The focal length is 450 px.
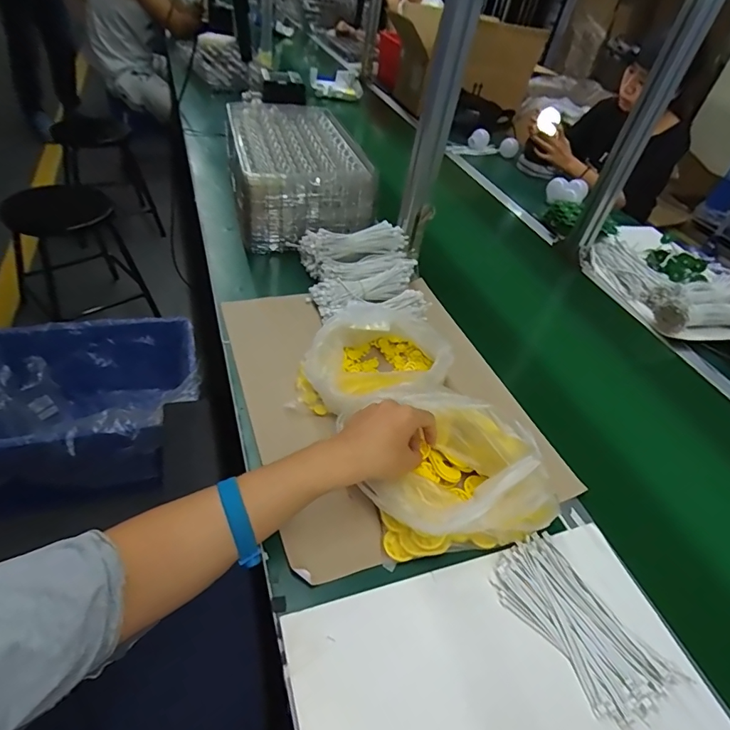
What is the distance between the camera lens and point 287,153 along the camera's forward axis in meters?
0.95

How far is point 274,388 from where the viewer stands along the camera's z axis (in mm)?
826

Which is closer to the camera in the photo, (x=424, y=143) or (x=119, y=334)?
(x=424, y=143)

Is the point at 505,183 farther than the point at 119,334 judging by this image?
Yes

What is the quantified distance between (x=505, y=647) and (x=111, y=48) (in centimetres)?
252.0

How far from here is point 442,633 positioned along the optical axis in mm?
444

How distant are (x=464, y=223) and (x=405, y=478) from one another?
1358 mm

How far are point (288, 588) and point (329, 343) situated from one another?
0.31m

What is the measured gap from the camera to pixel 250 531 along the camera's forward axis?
43.4 centimetres

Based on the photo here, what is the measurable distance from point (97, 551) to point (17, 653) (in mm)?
91

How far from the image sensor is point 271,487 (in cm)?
43.5

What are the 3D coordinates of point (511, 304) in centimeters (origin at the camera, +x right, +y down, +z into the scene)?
(53.9, -22.1, 166.7)

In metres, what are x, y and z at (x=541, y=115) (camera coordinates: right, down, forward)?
(0.527, -0.746, 1.355)

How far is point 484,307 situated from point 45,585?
1.62 meters

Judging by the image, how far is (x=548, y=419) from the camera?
4.183ft

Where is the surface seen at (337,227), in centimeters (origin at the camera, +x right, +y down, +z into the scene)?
(-5.3, -26.7, 87.7)

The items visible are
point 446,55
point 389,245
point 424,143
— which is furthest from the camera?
point 389,245

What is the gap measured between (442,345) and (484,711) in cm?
41.7

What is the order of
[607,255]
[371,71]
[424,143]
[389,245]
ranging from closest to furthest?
[424,143] < [389,245] < [607,255] < [371,71]

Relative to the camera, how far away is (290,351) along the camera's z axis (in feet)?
2.66

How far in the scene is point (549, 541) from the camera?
522 millimetres

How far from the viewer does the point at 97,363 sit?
4.228 ft

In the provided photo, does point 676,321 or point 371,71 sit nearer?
point 676,321
